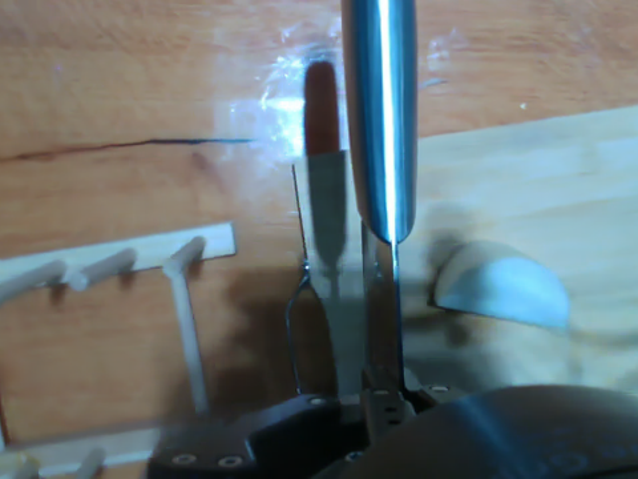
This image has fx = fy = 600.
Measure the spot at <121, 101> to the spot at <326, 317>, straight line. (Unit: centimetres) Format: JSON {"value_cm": 18.5}
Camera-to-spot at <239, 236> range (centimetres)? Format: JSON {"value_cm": 37.9}
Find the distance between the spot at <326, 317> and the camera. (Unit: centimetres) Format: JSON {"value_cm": 37.8}
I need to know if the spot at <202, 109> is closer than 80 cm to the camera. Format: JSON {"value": true}
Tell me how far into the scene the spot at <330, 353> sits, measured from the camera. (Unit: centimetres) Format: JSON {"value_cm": 38.8}
